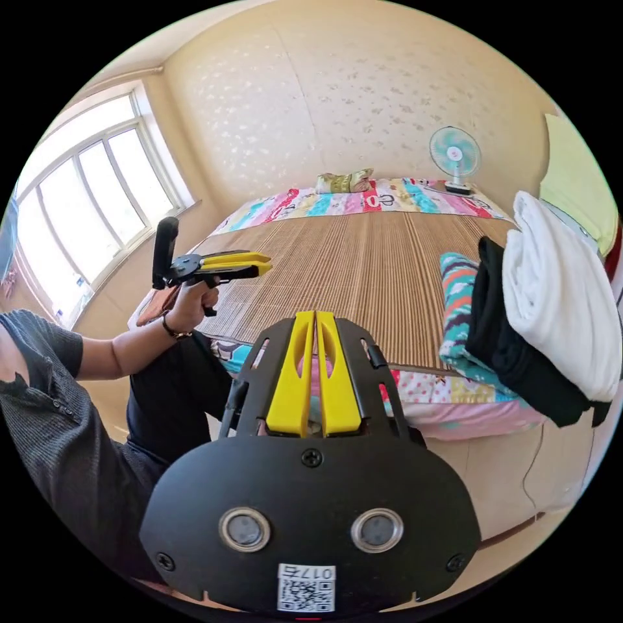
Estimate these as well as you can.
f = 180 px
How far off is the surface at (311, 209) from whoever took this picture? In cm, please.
100.4

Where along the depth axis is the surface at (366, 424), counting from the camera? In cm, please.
5.9

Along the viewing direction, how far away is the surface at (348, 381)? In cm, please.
7.4

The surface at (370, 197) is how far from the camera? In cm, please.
95.8

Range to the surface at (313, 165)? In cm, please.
121.1

